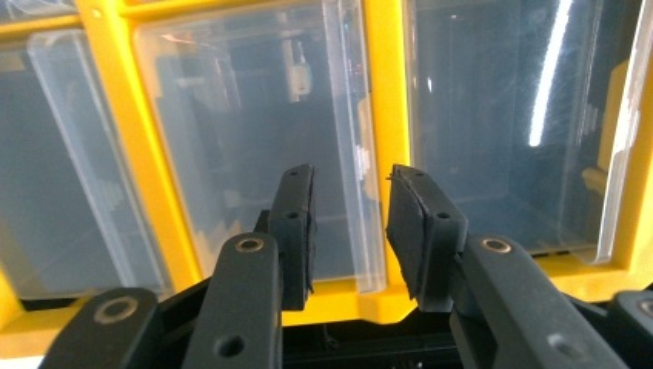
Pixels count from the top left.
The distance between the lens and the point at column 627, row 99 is 11.8 centimetres.
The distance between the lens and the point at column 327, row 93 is 11.2 centimetres.
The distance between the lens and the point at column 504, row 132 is 13.2 centimetres.
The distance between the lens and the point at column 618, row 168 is 12.6 centimetres.
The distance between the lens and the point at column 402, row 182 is 8.9 centimetres.
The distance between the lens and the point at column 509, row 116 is 12.9 centimetres.
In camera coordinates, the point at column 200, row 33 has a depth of 10.2 centimetres.
